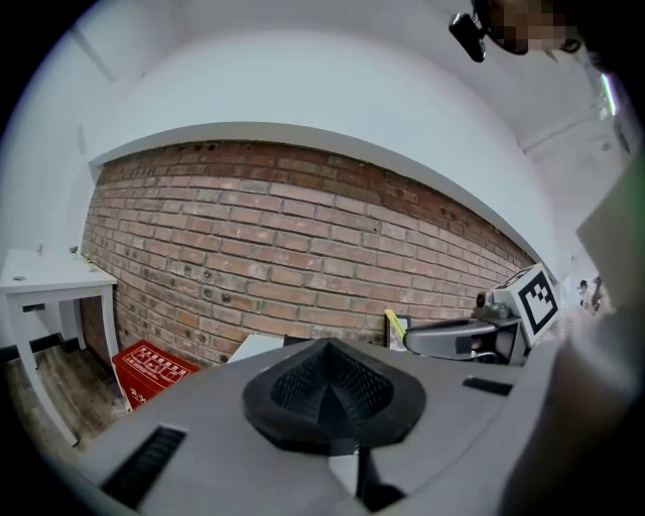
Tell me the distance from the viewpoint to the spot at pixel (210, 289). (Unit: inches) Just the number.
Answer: 18.1
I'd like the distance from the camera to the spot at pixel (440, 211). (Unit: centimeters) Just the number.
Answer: 58.8
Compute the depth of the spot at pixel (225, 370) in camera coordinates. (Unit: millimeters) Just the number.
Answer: 61
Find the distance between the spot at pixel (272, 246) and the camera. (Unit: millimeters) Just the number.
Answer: 498
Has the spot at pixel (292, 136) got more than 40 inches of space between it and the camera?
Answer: Nope
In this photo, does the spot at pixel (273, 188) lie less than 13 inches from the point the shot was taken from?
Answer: Nope
